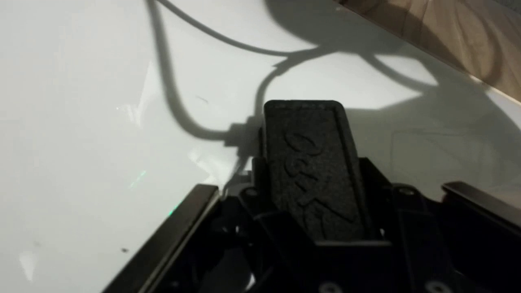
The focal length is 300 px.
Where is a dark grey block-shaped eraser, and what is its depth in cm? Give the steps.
Position in the image: (307, 134)
Edges: (270, 183), (358, 161)
Span in pixels = √((358 − 270)² + (183 − 161)²) = 91 px
Actual span ≈ 4.6 cm
Distance = focal length × actual span / span in pixels = 300 × 4.6 / 91 = 15.2 cm
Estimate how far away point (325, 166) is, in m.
0.147
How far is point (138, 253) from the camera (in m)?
0.088
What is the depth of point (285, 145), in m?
0.154
